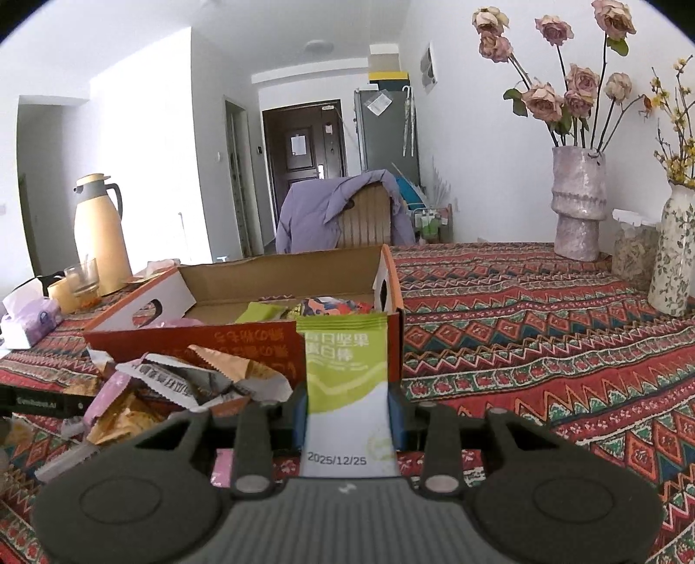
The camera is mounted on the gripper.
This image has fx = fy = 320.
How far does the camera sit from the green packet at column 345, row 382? approx. 12.7 centimeters
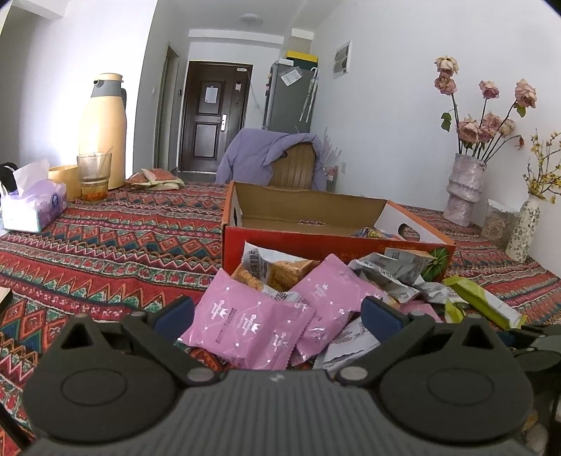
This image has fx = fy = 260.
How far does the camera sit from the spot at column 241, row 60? approx. 398.3 centimeters
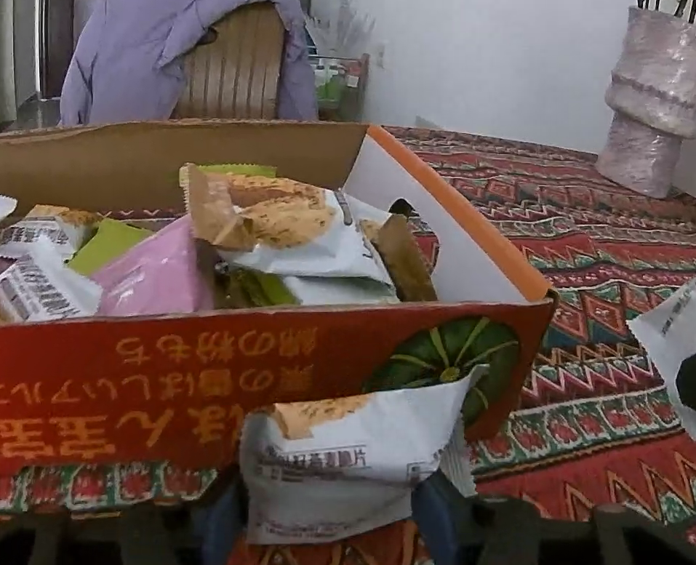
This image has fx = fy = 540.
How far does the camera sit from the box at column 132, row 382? approx. 15.1 centimeters
